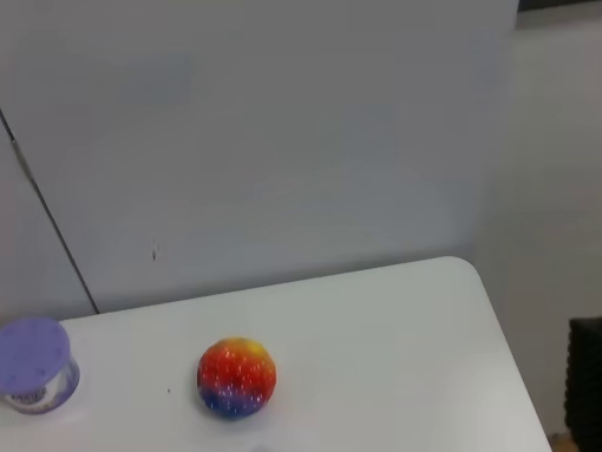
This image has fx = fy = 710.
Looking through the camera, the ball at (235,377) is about 58.4 cm away.
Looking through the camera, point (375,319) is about 68.4 cm away.
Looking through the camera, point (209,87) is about 53.3 cm away.
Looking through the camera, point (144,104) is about 53.7 cm away.
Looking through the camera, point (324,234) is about 67.7 cm away.
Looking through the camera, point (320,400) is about 62.6 cm away.
